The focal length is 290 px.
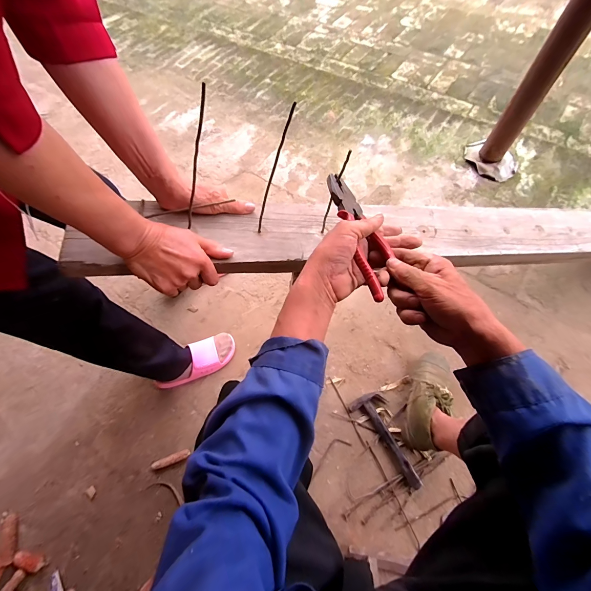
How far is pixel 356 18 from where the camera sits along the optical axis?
1.827 m

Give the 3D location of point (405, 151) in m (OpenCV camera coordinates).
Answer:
(0.442, -0.577, 1.148)

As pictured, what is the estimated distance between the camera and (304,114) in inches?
51.21

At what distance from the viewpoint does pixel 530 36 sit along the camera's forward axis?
1604 mm

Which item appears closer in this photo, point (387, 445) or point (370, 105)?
point (387, 445)

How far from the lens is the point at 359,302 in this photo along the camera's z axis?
90.5 cm

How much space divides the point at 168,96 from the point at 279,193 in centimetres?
83.4

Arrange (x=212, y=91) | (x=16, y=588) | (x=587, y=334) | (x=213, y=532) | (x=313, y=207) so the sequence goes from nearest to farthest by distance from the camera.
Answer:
(x=213, y=532) → (x=313, y=207) → (x=16, y=588) → (x=587, y=334) → (x=212, y=91)

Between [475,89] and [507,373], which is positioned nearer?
[507,373]

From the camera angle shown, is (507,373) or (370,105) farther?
(370,105)

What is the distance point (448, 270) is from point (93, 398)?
1000mm

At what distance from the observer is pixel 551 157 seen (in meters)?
1.058

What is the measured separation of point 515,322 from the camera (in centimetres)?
83.2

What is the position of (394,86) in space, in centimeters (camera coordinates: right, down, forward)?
(53.0, -112.2, 154.2)

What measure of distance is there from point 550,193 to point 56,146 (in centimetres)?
133.6

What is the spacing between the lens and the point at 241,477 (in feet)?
0.864

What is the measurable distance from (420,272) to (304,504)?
0.332m

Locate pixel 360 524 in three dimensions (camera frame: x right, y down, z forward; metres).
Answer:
(0.153, 0.538, 0.673)

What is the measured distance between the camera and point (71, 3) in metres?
0.283

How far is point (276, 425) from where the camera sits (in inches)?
11.44

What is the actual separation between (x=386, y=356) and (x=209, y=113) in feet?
4.360

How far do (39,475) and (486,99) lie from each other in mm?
2291

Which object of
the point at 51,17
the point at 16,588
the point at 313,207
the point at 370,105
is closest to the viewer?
the point at 51,17
